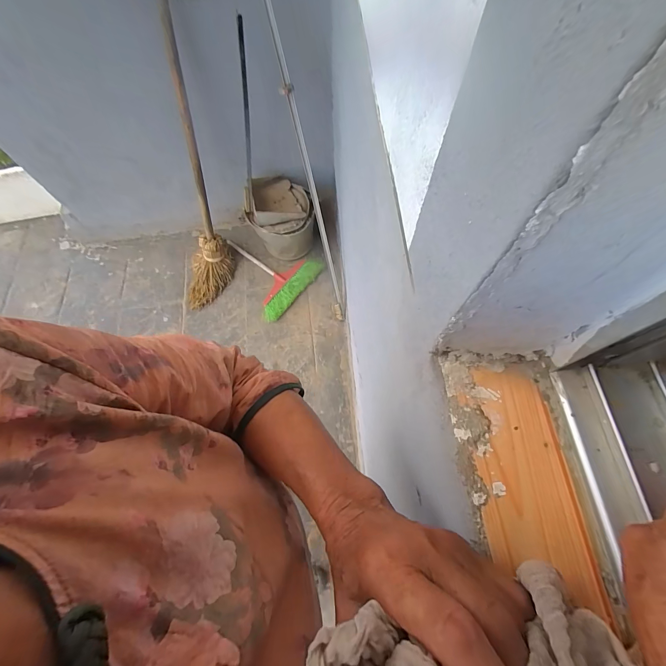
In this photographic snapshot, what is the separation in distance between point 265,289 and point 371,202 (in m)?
0.676

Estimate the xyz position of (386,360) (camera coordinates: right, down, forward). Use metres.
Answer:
(0.292, 0.150, 1.818)

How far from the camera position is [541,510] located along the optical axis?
234 mm

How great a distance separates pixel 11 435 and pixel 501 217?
26.1 centimetres

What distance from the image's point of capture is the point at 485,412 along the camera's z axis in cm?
26.4

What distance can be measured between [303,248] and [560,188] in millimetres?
1602

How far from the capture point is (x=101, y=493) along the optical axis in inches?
7.03

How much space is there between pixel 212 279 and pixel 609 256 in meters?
1.737

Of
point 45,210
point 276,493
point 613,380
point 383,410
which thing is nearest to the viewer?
point 613,380

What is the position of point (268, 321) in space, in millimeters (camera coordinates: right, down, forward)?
(-322, -55, 1653)

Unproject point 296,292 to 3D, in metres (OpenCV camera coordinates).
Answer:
(-0.179, -0.201, 1.646)

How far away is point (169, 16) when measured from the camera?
3.616 ft

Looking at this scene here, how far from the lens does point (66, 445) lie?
0.595 ft

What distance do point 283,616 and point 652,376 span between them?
31.8 cm

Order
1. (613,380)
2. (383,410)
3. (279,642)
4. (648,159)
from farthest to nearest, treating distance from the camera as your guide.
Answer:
1. (383,410)
2. (613,380)
3. (279,642)
4. (648,159)

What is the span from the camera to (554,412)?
0.255 m

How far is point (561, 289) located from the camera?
18.0cm

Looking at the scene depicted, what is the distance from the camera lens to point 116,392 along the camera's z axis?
0.217 m

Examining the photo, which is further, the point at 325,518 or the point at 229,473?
the point at 229,473

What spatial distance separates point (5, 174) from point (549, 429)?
8.587 ft

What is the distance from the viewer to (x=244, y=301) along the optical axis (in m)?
1.742

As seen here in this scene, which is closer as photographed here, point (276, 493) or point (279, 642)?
point (279, 642)

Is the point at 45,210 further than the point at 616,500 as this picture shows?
Yes
